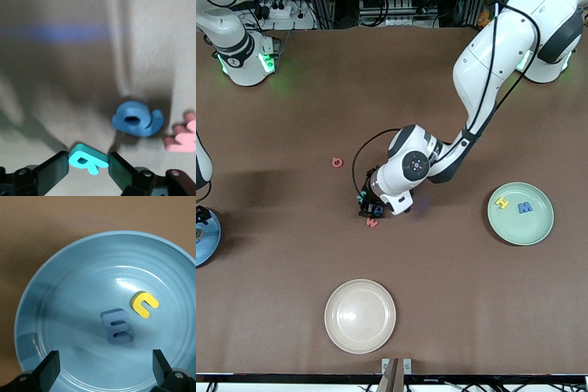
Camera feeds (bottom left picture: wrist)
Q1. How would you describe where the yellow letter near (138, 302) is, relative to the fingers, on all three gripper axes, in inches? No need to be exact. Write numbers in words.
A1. One inch right; two inches up; zero inches forward

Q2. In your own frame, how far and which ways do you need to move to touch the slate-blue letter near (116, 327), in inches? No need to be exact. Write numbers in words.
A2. Zero inches right; one inch up; zero inches forward

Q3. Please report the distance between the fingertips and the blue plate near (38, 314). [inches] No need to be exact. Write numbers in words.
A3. Three inches

